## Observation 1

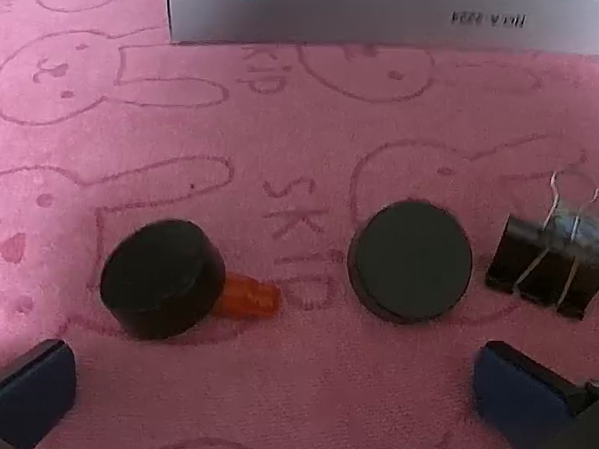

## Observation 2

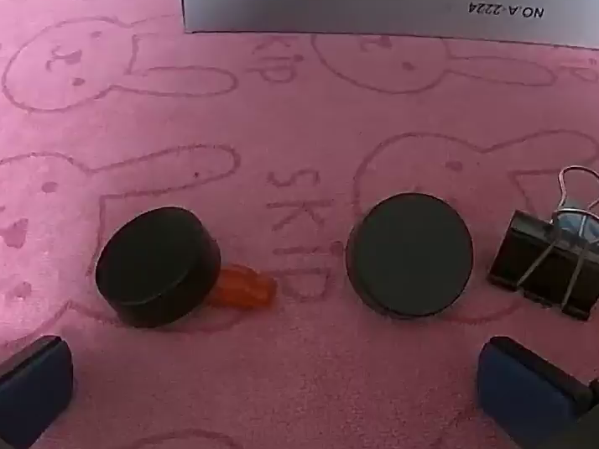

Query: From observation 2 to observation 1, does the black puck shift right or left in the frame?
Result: right
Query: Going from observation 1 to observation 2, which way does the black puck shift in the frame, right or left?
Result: left
